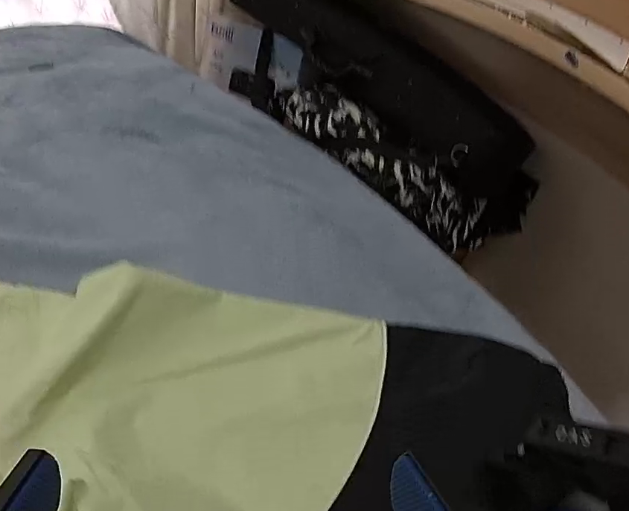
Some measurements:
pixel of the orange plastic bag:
Not in this picture.
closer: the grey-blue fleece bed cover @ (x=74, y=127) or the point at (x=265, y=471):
The point at (x=265, y=471).
